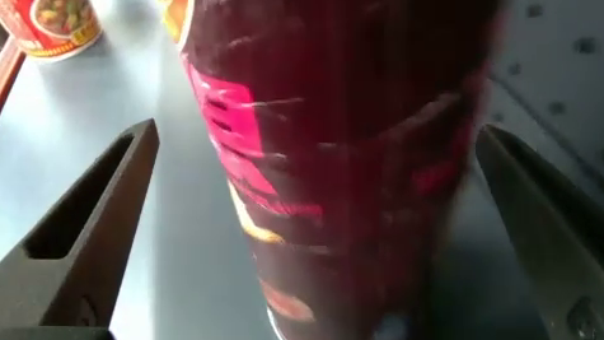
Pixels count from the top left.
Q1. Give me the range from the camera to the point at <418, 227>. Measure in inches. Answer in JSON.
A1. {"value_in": 3.8}

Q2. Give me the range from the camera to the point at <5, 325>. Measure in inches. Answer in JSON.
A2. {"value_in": 2.5}

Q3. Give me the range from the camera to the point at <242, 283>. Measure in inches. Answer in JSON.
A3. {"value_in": 8.1}

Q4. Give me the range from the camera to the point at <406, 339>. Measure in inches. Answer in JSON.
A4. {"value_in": 5.5}

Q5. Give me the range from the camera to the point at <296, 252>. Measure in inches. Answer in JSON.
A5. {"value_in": 3.7}

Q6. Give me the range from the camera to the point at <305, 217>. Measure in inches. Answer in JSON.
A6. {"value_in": 3.3}

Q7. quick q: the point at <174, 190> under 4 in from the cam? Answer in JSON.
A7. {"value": false}

